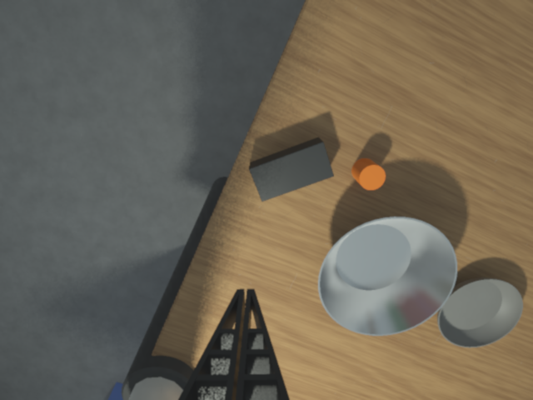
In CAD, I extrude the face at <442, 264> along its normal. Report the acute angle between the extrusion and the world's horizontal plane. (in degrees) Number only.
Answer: 30
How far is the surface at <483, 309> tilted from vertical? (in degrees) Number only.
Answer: 90
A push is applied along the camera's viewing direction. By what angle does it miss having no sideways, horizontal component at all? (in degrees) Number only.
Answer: 20
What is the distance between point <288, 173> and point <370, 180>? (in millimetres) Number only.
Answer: 74
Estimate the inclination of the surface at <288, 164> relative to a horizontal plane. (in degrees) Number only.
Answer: 0
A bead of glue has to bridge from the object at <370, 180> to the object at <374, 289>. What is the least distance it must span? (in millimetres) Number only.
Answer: 27
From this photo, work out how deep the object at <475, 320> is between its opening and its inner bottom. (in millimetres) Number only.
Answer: 16
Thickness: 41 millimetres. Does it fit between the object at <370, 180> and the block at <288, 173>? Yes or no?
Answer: No
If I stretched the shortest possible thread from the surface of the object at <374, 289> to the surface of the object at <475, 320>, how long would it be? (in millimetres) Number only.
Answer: 34
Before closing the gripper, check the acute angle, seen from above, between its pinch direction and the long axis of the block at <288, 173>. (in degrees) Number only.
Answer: 19
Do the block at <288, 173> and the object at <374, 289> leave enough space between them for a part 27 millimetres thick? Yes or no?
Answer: Yes
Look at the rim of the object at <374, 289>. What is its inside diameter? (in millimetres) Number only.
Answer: 128
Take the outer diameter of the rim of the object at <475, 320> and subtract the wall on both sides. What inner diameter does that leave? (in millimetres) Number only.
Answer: 89
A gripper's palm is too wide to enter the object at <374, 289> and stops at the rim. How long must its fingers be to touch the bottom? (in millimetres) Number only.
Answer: 41
